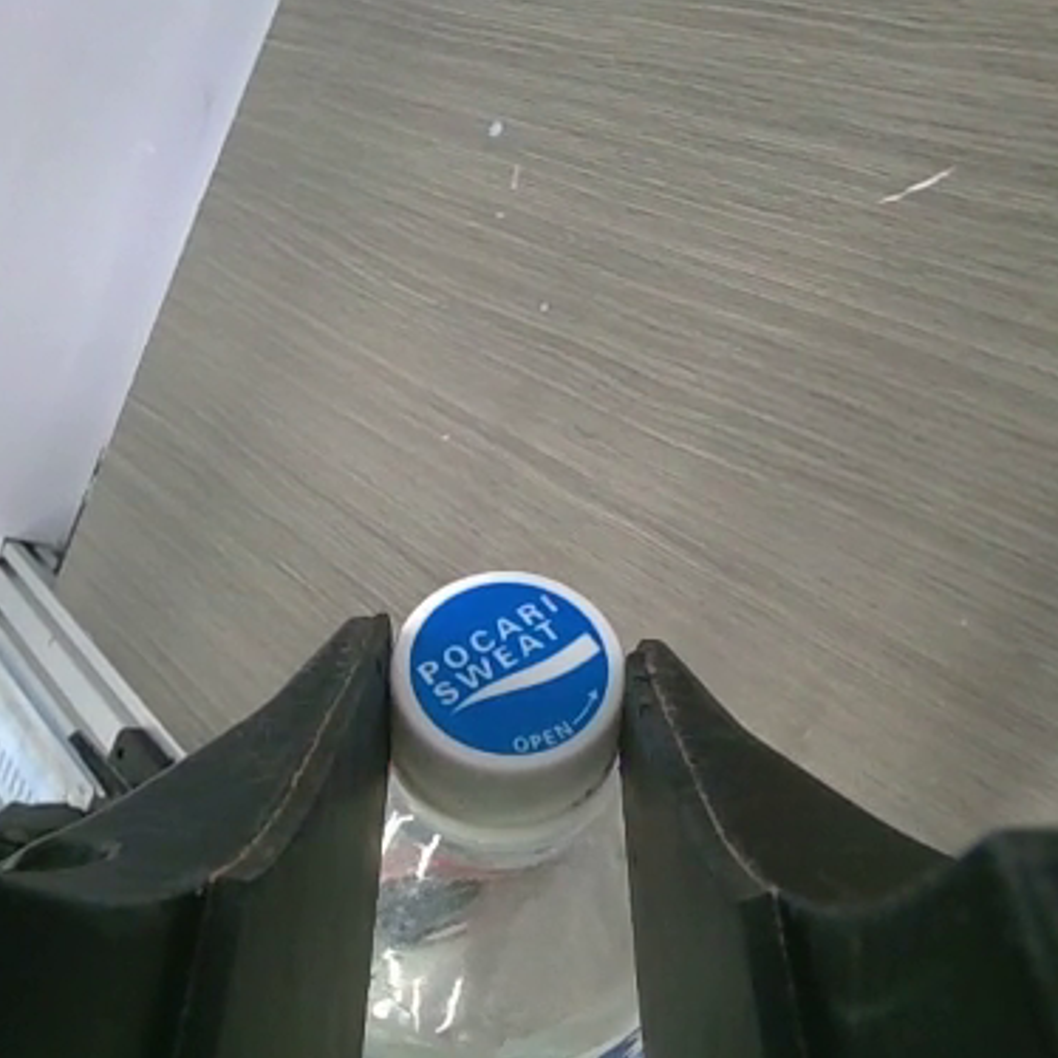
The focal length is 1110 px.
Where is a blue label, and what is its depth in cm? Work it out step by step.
Pixel: (507, 660)
Opposite edges: (411, 669), (609, 669)
Size in the image = 609 - 411 = 198 px
Actual size ~ 2.4 cm
Depth = focal length * actual size / size in the image = 1110 * 2.4 / 198 = 13.5 cm
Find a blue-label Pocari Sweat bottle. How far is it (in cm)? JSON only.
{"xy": [502, 1005], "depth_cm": 15.7}
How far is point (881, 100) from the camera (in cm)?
38.2
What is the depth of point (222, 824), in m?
0.082
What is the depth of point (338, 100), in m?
0.582
